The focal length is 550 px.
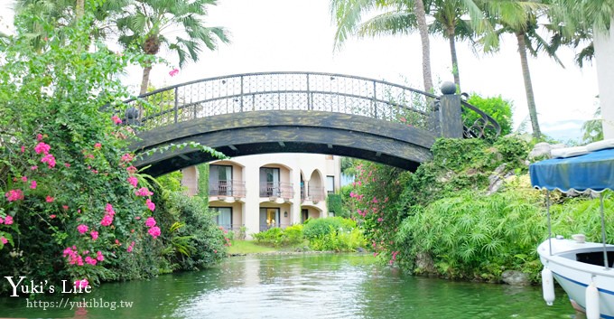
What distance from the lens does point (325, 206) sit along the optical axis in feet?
137

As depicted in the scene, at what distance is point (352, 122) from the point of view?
13570mm

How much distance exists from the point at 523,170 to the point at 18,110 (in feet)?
33.6

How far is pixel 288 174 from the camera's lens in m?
39.4

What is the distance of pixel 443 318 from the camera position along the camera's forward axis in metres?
7.07

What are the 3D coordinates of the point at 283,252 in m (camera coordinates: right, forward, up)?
(-1.31, 29.81, -5.08)

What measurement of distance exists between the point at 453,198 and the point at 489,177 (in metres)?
1.26

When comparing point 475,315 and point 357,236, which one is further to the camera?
point 357,236

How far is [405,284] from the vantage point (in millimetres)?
11312

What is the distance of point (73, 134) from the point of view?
8.72m

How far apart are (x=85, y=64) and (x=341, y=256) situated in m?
18.3

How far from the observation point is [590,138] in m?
21.5

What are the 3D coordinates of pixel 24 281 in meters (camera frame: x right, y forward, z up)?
(-5.17, 10.02, -2.24)

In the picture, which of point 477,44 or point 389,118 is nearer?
point 389,118

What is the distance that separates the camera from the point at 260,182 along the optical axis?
3859cm

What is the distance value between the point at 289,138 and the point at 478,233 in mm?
5268

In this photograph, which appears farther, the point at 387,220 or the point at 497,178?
the point at 387,220

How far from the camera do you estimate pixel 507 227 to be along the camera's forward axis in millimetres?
10133

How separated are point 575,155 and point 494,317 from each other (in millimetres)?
2268

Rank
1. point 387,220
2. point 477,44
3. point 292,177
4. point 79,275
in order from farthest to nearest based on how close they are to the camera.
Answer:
1. point 292,177
2. point 477,44
3. point 387,220
4. point 79,275

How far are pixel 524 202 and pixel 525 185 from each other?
98cm

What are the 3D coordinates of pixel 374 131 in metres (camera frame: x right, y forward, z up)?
(1.66, 13.49, 0.69)

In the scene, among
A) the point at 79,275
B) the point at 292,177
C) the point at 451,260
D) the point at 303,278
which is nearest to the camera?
the point at 79,275
